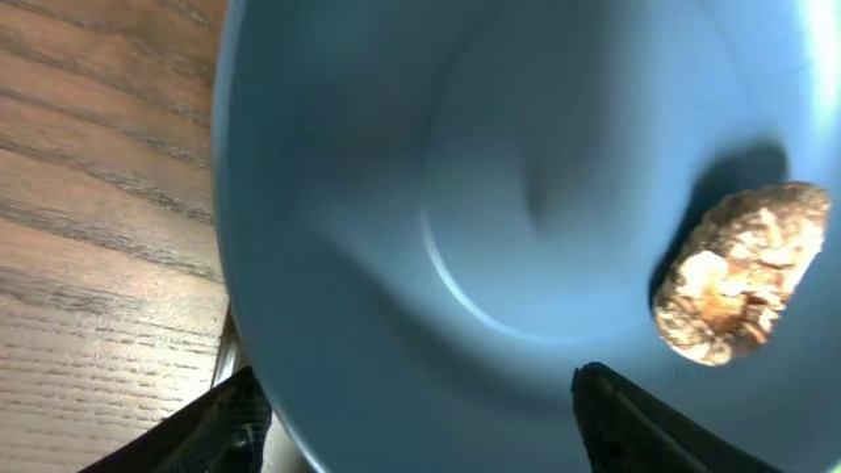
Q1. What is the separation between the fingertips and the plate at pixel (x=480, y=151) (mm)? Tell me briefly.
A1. The plate at pixel (x=480, y=151) sits 64 mm from the gripper's fingertips.

